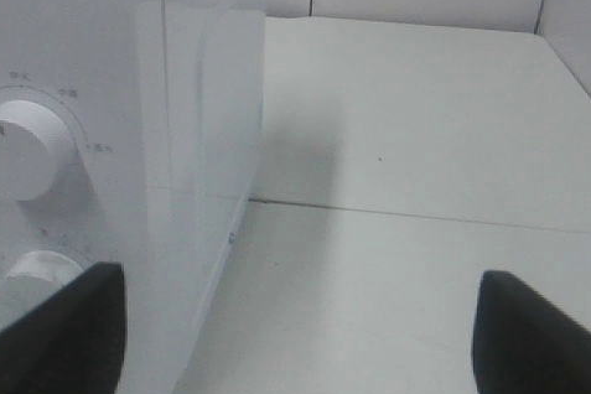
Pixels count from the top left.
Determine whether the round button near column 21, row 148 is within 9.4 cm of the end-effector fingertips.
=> no
